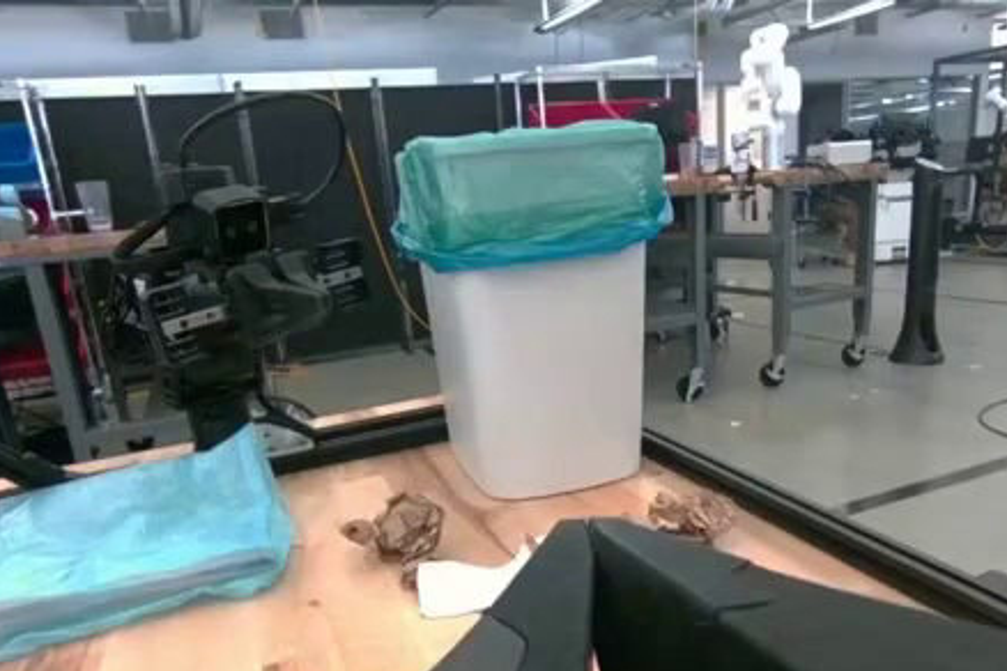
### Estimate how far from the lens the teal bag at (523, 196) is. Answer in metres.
roughly 0.530 metres

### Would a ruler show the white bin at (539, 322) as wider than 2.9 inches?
yes

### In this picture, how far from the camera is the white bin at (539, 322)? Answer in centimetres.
roughly 56.3 centimetres

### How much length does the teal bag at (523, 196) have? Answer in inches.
roughly 7.9 inches

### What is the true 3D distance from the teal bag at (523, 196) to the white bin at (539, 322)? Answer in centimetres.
roughly 9.3 centimetres

